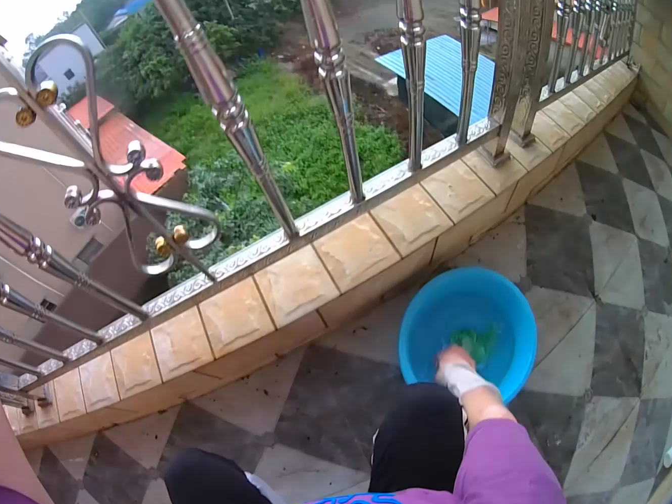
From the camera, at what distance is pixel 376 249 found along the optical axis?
0.672 m

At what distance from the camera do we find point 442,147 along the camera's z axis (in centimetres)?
61.0

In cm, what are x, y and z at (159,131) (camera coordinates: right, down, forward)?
(-584.5, -419.4, 876.3)

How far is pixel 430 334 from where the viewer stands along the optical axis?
0.678m

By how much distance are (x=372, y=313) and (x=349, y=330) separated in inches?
2.96

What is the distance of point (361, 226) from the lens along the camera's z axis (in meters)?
0.694

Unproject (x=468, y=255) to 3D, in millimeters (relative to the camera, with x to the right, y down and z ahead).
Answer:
(386, 11, 835)

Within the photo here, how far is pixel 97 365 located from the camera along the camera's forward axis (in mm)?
599

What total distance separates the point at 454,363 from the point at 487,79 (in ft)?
1.997

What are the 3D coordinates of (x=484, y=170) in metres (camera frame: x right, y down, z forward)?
(0.391, -0.200, 0.714)

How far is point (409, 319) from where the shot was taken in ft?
2.201

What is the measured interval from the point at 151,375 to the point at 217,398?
0.709 ft

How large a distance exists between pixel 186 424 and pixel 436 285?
2.438 feet

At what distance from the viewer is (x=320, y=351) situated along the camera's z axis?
2.518 feet

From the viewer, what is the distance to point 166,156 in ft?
21.256

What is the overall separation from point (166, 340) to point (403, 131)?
34.834 feet

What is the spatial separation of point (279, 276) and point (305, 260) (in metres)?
0.067

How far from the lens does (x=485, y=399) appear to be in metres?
0.417
